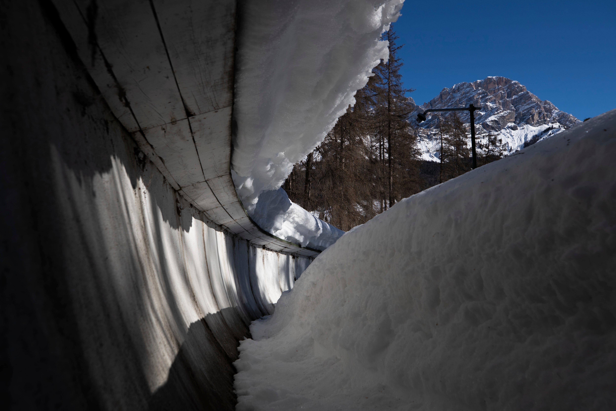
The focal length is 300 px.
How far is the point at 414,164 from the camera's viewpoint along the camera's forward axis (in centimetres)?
2403

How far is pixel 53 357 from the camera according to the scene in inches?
41.4

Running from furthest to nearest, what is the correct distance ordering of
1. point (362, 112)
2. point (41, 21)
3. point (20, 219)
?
1. point (362, 112)
2. point (41, 21)
3. point (20, 219)

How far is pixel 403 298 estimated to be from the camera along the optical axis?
8.16 feet

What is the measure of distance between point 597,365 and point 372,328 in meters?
1.52

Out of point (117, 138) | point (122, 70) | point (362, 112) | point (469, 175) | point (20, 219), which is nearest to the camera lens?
point (20, 219)

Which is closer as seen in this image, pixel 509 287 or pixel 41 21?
pixel 41 21

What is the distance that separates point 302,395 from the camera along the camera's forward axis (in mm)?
2539

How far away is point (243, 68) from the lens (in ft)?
6.40

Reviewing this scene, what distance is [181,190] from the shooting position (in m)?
3.54

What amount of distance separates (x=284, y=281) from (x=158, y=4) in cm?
1001

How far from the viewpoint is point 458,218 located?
214cm

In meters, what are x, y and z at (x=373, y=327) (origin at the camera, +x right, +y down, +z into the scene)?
(0.57, 1.06, 2.65)

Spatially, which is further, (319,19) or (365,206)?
(365,206)

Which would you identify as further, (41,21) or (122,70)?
(122,70)

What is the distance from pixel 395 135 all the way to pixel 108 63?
1890 cm

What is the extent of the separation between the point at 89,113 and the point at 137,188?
772mm

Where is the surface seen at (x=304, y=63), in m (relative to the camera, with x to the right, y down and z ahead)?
(-0.02, -1.07, 2.28)

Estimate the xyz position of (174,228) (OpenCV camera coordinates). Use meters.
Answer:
(-1.44, 0.24, 3.25)

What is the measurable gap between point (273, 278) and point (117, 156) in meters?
8.16

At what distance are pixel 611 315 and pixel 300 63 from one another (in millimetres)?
2313

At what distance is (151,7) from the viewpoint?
1.38 metres

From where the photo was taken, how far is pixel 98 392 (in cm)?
123
